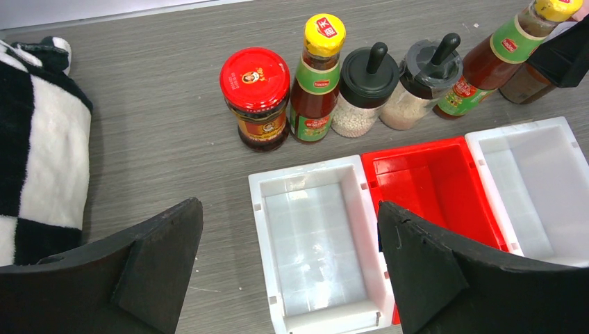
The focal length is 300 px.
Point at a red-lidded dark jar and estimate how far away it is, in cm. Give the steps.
Pixel: (254, 78)
Opposite edges: (225, 99), (288, 99)
Size in pixels = 288 - 225 = 63 px
Real size: about 5.9 cm
Depth = focal length * real size / size in pixels = 300 * 5.9 / 63 = 28.1 cm
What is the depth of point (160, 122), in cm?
40.9
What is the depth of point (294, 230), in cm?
37.0
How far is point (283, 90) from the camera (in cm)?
27.7
